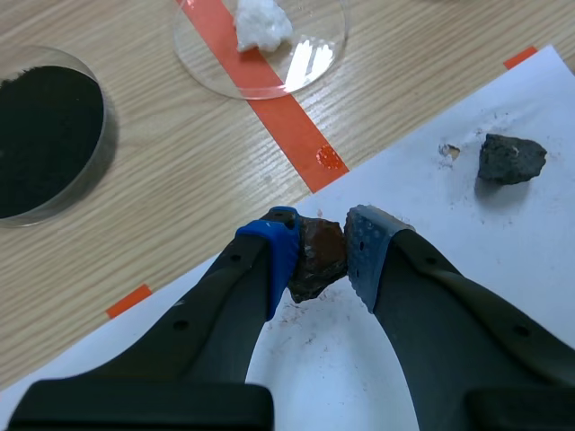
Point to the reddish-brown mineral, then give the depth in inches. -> (320, 259), 5.5 inches
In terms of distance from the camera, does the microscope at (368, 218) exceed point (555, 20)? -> microscope not found
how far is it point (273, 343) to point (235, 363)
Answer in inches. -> 1.9
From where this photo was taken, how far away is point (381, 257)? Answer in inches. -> 4.5
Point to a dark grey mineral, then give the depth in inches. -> (511, 157), 5.5 inches
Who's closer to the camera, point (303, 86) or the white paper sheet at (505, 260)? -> white paper sheet at (505, 260)
